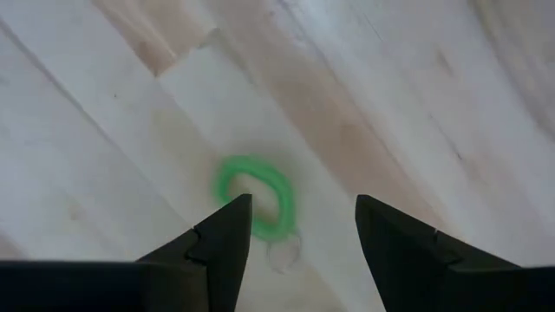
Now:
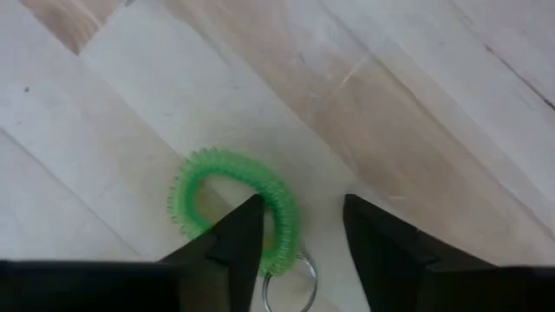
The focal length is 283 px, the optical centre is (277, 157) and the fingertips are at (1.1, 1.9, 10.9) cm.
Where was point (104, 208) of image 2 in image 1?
[164, 188]
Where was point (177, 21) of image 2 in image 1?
[229, 65]
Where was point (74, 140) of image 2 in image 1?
[145, 137]
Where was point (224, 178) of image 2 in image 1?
[247, 176]
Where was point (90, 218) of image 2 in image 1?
[154, 194]
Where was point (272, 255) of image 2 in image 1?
[276, 229]
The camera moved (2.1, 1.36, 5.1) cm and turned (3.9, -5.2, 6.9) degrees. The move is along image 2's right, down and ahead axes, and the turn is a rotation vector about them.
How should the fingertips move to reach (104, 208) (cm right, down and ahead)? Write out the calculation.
In image 1: (164, 188)
Lens distortion: small
Without the rotation = (164, 188) rotated by (-3.9, 5.2, -6.9) degrees = (197, 218)
Parallax in x = 197 - 104 = 93 px
Pixels from centre = 197 - 277 = -80 px
Depth = (focal length * move right - pixels from centre * move ahead) / parallax = (283 * 2.1 - (-80) * 5.1) / 93 = (594.3 - (-408)) / 93 = 1002.3 / 93 = 10.8 cm
Right of the camera = (x - centre x) * depth / focal length = (104 - 277) * 10.8 / 283 = -6.6 cm
Down from the camera = (y - centre y) * depth / focal length = (208 - 157) * 10.8 / 283 = 1.9 cm
From the fingertips = (right, down, depth) - fingertips = (-6.6, 1.9, 10.8) - (1.1, 1.9, 10.9) = (-7.7, 0.0, -0.1) cm
Between the fingers? no
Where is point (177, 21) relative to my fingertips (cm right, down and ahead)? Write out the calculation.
In image 1: (229, 65)
Lens distortion: small
Without the rotation = (229, 65) rotated by (-3.9, 5.2, -6.9) degrees = (246, 92)
Parallax in y = 92 - 21 = 71 px
Pixels from centre = 92 - 157 = -65 px
Depth = (focal length * move down - pixels from centre * move ahead) / parallax = (283 * 1.36 - (-65) * 5.1) / 71 = (384.88 - (-331.5)) / 71 = 716.38 / 71 = 10.1 cm
Right of the camera = (x - centre x) * depth / focal length = (177 - 277) * 10.1 / 283 = -3.6 cm
Down from the camera = (y - centre y) * depth / focal length = (21 - 157) * 10.1 / 283 = -4.9 cm
From the fingertips = (right, down, depth) - fingertips = (-3.6, -4.9, 10.1) - (1.1, 1.9, 10.9) = (-4.7, -6.8, -0.8) cm
Between the fingers? no
